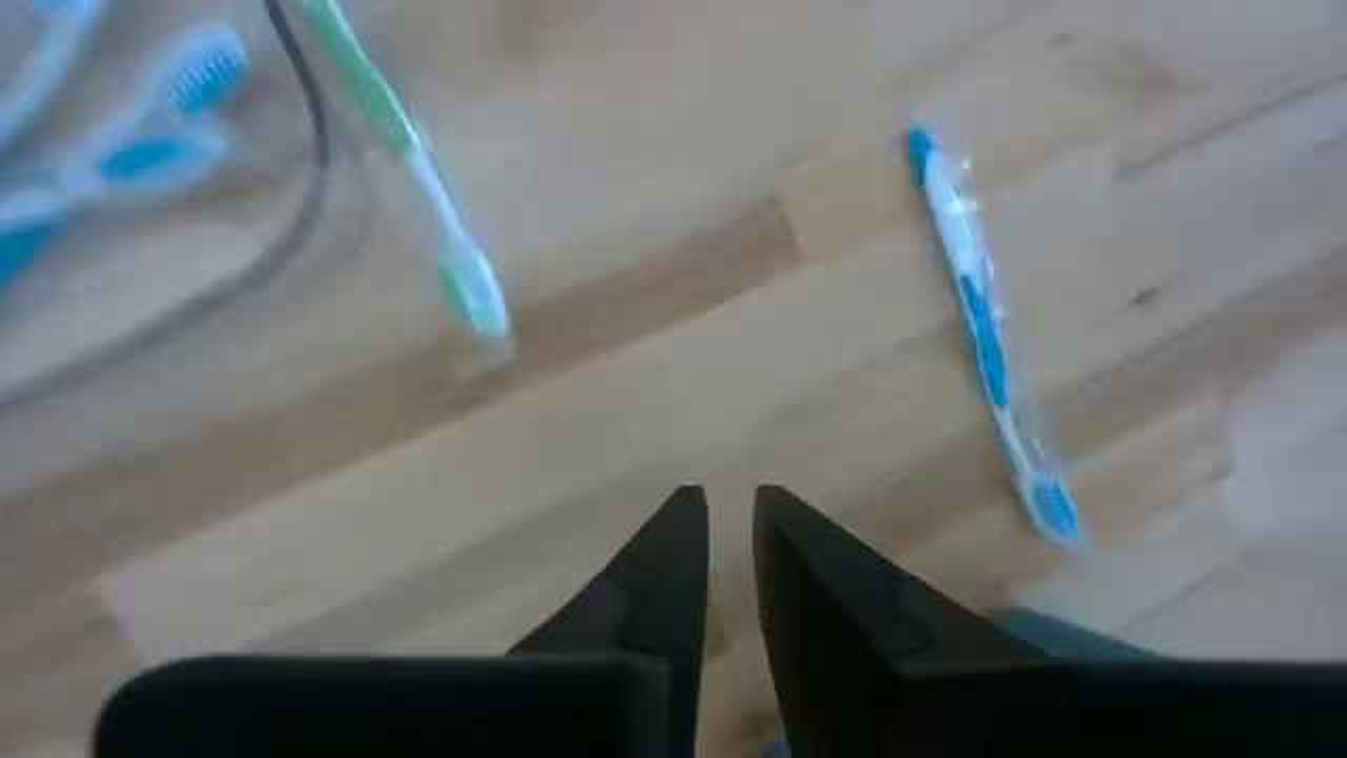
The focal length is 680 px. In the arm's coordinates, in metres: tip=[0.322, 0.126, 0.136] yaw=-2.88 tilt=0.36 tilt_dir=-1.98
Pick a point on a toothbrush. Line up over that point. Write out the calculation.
Toothbrush: pixel (1040, 483)
Spot straight below the gripper: (616, 409)
Error right in the picture ≈ 0.186 m
Error up in the picture ≈ -0.037 m
Picture right, in the arm's axes = (cos(yaw), sin(yaw)) = (cos(-2.88), sin(-2.88)) = (-0.966, -0.259)
Picture up, in the arm's axes = (-sin(yaw), cos(yaw)) = (0.259, -0.966)
Move = error right × picture right + error up × picture up = 0.186 × (-0.966, -0.259) + (-0.037) × (0.259, -0.966) = (-0.189, -0.012) m
Target = tip + move = (0.322, 0.126) + (-0.189, -0.012) = (0.133, 0.114) m
Length of the move = √((-0.189)² + (-0.012)²) = 0.189 m
Lined up before the move (within 0.02 m)? 0.189 ≥ 0.02, so no
